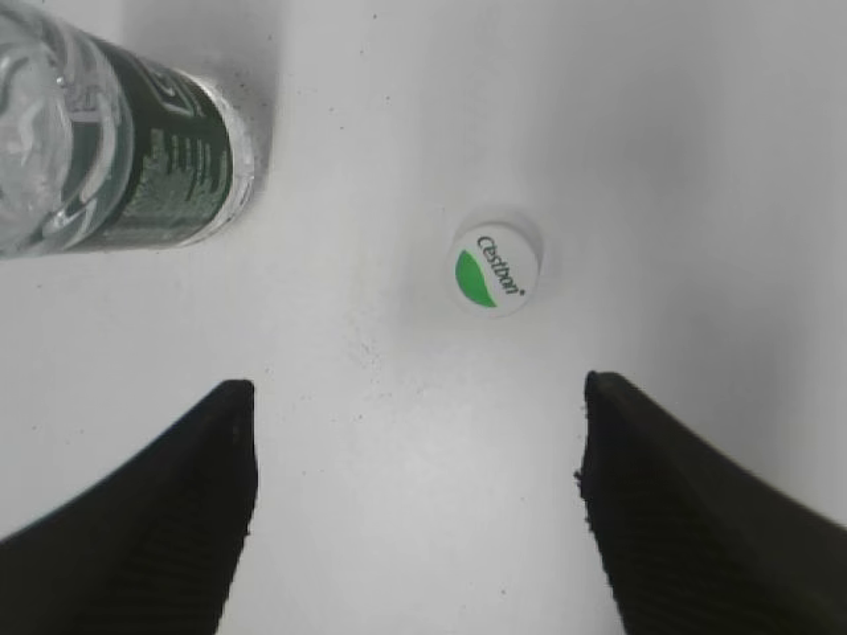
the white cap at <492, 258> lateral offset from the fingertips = Right by 1.0 inches
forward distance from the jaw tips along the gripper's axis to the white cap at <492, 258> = 3.7 inches
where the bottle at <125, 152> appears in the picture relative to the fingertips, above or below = Above
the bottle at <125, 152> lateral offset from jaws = Left by 2.7 inches
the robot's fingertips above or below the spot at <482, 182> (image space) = Below
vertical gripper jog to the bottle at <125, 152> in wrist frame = Up by 1.6 inches
